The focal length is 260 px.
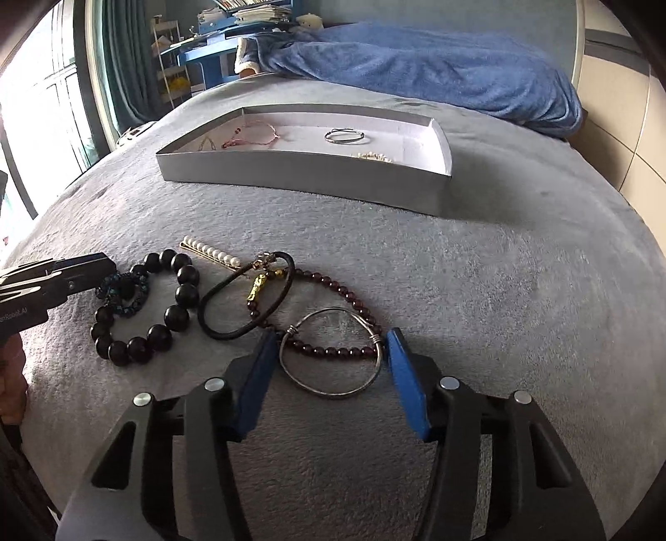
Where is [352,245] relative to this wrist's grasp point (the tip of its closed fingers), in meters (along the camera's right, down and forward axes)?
(0.014, -0.054, 0.035)

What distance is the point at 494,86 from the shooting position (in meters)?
0.56

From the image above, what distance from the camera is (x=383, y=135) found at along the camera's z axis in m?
0.30

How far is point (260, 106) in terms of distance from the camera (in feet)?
1.07

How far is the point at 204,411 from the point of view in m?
0.06

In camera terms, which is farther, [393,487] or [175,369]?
[175,369]

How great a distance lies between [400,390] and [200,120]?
0.60 m

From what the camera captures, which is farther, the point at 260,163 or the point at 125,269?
the point at 260,163

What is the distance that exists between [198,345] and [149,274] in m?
0.08

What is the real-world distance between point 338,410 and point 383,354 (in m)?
0.03

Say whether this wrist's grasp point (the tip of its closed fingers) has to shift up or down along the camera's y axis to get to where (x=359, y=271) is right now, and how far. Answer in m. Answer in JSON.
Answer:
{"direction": "up", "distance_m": 0.037}

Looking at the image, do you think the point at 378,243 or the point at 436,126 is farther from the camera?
the point at 436,126

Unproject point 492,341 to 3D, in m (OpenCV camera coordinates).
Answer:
(0.087, 0.037, 0.114)

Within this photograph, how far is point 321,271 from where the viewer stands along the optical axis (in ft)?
0.49

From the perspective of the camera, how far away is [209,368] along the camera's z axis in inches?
4.20

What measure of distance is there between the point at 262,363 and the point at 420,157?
0.27 metres

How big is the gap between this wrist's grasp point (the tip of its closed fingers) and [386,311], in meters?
0.03

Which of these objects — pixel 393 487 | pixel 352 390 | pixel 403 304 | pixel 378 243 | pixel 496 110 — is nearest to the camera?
pixel 393 487

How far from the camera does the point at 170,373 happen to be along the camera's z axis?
4.04 inches

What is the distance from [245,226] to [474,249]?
166 millimetres

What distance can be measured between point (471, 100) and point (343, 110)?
0.66 metres

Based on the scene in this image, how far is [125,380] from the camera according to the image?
95 mm

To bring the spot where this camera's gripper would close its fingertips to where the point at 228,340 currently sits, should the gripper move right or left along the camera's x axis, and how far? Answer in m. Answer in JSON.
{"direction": "left", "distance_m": 0.052}

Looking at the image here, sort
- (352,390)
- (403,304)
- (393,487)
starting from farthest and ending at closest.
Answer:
1. (403,304)
2. (352,390)
3. (393,487)

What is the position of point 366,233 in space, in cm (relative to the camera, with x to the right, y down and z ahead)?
(2.5, -2.7, 17.1)

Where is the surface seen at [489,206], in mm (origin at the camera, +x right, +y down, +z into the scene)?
(151, -64, 203)

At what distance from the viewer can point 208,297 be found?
133mm
